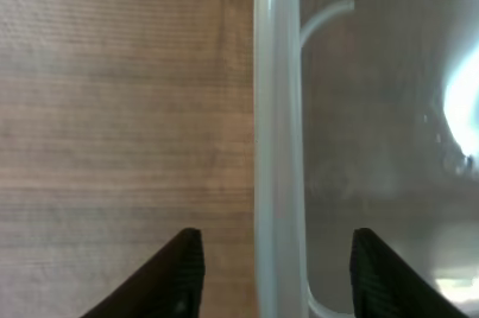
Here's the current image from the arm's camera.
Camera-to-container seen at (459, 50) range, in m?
0.164

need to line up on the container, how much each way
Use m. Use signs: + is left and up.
-0.077, 0.023

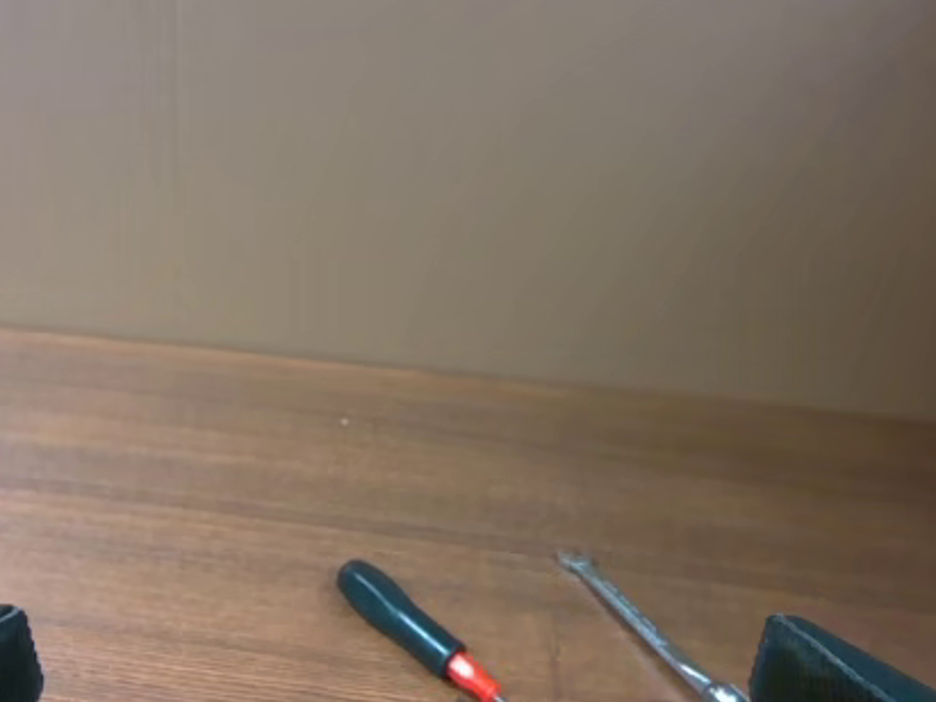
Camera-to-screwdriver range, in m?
0.354

